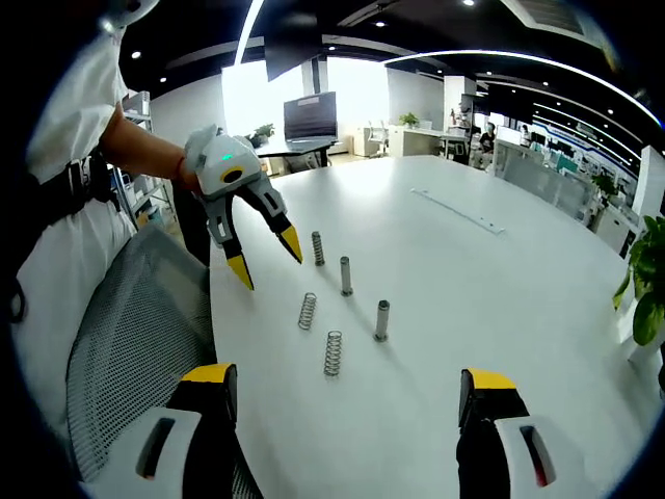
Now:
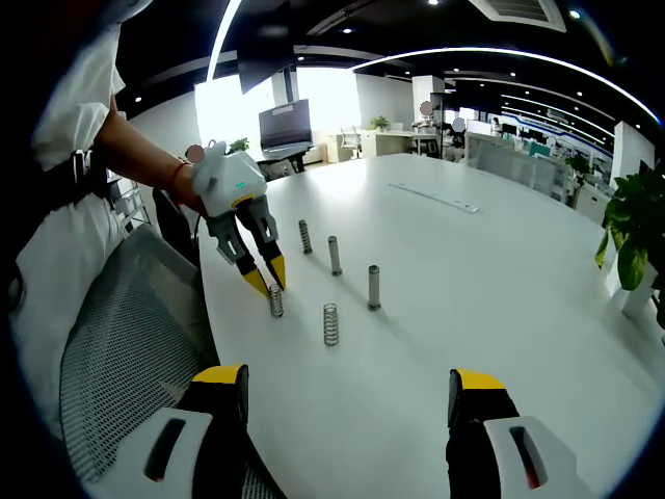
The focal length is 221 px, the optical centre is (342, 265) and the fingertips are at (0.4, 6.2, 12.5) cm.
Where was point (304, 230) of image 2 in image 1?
[318, 242]
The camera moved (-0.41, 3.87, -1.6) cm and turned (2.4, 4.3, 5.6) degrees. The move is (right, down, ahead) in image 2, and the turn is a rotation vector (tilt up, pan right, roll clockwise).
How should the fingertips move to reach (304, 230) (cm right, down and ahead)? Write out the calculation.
Match in image 1: (318, 242)
Lens distortion: small
With the camera's turn undone = (318, 242) rotated by (-2.4, -4.3, -5.6) degrees = (299, 254)
Parallax in y = 254 − 230 = 24 px
Pixels from centre = 254 − 265 = -11 px
Depth = (focal length × move down − pixels from centre × move ahead) ÷ parallax = (221 × 3.87 − (-11) × (-1.6)) ÷ 24 = (855.27 − 17.6) ÷ 24 = 837.67 ÷ 24 = 34.9 cm
Right of the camera ≈ -6.0 cm
Down from the camera ≈ -5.7 cm
Offset = (right, down, depth) − fingertips = (-6.0, -5.7, 34.9) − (0.4, 6.2, 12.5) = (-6.4, -11.9, 22.4) cm
Between the fingers? no
